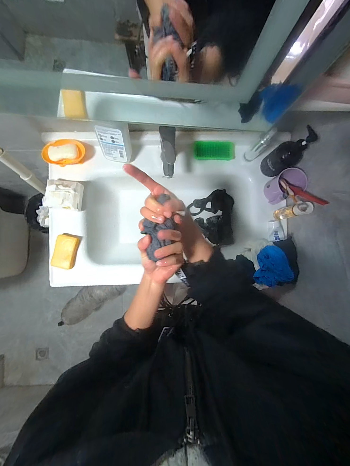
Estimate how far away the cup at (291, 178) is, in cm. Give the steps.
Opposite edges: (264, 195), (306, 174)
True size ≈ 15.0 cm
Apparent size = √((306 - 264)² + (195 - 174)²) = 47 px
Focal length ≈ 180 px
Depth = focal length × true size / apparent size = 180 × 15.0 / 47 = 57.4 cm
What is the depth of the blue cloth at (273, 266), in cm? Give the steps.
Opposite edges: (273, 244), (273, 287)
True size ≈ 13.2 cm
Apparent size = 287 - 244 = 43 px
Depth = focal length × true size / apparent size = 180 × 13.2 / 43 = 55.3 cm
